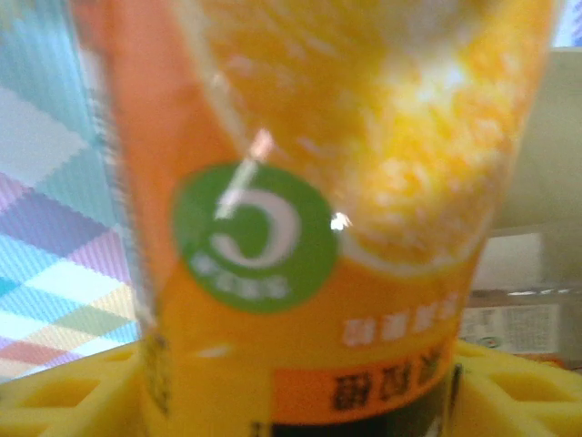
1. From this vantage point, how far off is the spot at pixel (x=62, y=178)? Answer in inches. Format: JSON
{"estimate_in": 13.2}
2. Tell me the distance from the viewpoint to the spot at pixel (x=118, y=269). Answer in inches. Format: JSON
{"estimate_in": 18.4}
3. Check whether the distance from the camera to the spot at pixel (x=522, y=228) is below 15 in. Format: JSON
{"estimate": true}
4. Is the spot at pixel (x=107, y=261) at less than 44 in from the camera? Format: JSON
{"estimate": true}
5. Please report how much more distance separates the camera from the spot at pixel (x=76, y=187) than from the spot at pixel (x=559, y=260). Answer in inches. Format: JSON
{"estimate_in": 4.8}
6. How far apart are the spot at pixel (x=559, y=260) and the spot at pixel (x=118, y=269) in real space, point to point? Answer in inches. Format: JSON
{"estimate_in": 18.3}
7. The spot at pixel (x=566, y=234): more than 4.2 in from the lens or not? Format: JSON
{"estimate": true}
